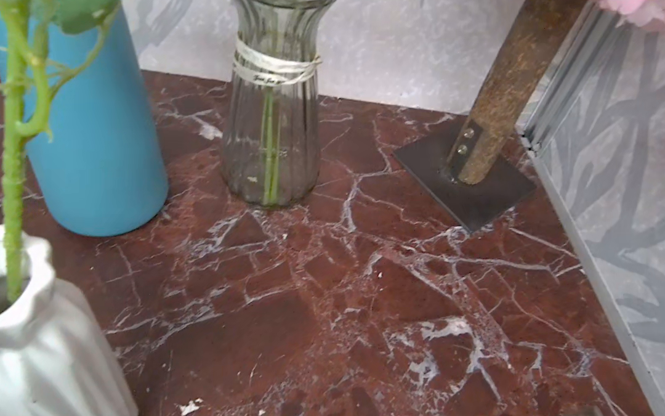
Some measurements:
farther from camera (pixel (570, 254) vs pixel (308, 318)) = pixel (570, 254)
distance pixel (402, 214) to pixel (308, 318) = 6.6 inches
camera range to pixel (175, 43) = 22.2 inches
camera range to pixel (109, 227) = 15.0 inches
